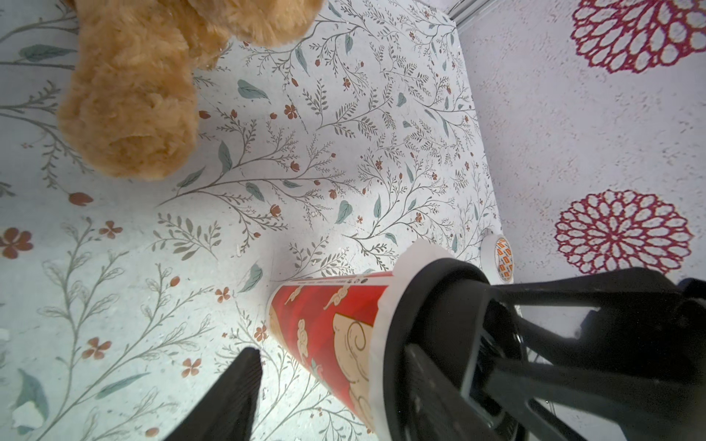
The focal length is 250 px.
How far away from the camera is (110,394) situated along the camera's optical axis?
16.5 centimetres

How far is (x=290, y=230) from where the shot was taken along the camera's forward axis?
24.7cm

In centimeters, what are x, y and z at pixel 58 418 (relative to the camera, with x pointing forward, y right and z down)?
(15.1, -17.1, 11.6)

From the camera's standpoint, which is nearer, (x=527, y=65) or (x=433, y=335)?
(x=433, y=335)

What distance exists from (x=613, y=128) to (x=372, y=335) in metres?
0.65

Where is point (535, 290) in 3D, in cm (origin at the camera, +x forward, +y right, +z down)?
(12.8, 10.4, 3.5)

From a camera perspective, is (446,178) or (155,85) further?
(446,178)

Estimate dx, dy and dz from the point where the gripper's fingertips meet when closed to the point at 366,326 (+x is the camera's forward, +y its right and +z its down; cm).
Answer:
(1.3, 1.3, -0.6)

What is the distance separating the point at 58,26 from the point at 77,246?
144mm

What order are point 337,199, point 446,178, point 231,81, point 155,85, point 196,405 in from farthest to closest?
1. point 446,178
2. point 337,199
3. point 231,81
4. point 155,85
5. point 196,405

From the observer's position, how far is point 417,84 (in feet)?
1.30

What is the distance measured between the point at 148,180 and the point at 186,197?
0.03 meters

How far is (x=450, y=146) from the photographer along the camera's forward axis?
0.43 m

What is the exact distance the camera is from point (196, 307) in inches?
7.73

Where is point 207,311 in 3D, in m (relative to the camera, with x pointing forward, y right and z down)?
(0.201, -0.104, 0.071)

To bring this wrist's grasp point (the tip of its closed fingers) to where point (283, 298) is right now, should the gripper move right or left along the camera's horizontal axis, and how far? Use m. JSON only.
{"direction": "left", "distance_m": 0.043}

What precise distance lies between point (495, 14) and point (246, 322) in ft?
2.52

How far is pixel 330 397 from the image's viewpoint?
25.1 centimetres

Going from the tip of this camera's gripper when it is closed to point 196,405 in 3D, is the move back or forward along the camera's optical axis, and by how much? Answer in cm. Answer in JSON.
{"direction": "back", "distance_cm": 2.6}

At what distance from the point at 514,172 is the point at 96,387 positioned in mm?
752

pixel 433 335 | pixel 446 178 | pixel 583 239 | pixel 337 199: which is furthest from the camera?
pixel 583 239

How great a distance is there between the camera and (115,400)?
16.5 cm

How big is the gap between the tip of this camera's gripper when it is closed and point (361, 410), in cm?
3.0

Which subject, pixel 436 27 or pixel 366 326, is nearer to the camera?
pixel 366 326

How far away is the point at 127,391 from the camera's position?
0.17 metres

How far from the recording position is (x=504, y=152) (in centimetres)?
59.6

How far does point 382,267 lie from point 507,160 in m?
0.50
